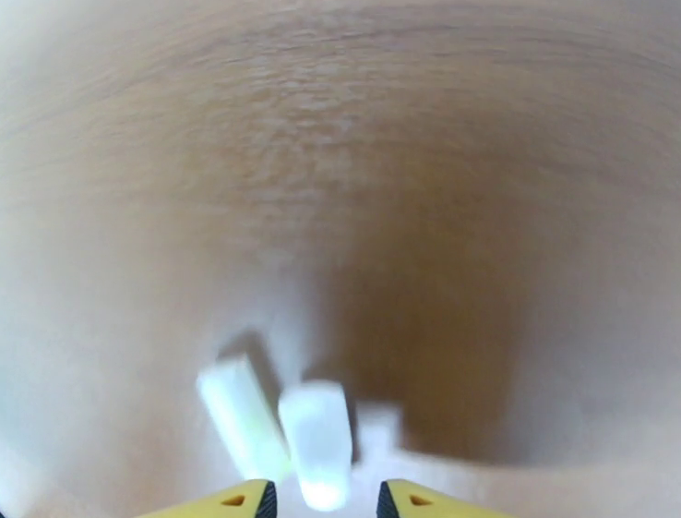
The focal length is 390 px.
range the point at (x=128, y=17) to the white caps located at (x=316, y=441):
15 cm
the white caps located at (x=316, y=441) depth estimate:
10 cm
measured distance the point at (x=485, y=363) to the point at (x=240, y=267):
7 cm
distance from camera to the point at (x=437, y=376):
9 cm
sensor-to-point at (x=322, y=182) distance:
9 cm
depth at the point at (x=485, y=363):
9 cm
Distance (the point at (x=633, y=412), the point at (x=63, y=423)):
24 cm
